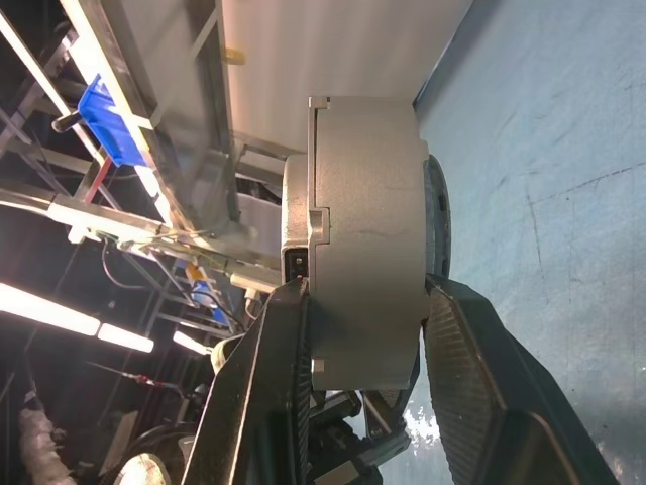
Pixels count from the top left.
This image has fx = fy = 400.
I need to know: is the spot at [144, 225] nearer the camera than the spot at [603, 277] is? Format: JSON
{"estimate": false}
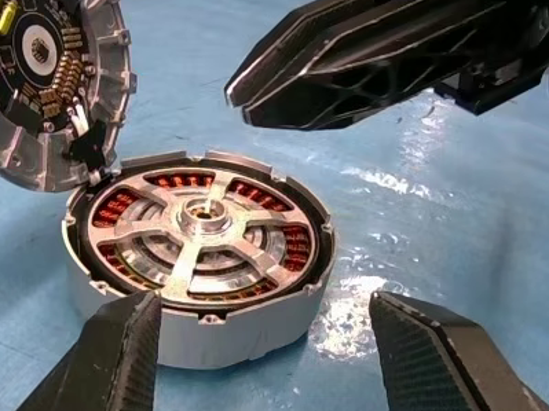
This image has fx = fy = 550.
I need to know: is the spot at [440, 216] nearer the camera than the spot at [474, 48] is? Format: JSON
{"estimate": false}
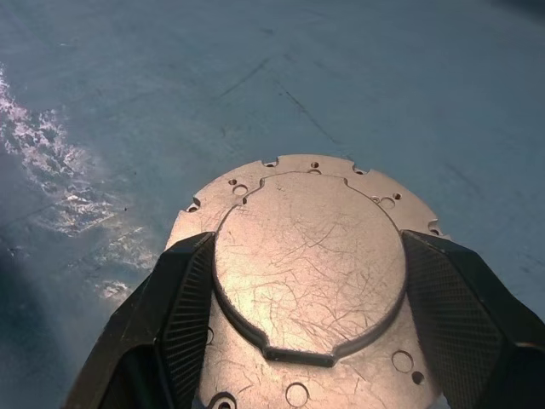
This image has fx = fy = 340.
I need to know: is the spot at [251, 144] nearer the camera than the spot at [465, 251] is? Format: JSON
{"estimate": false}
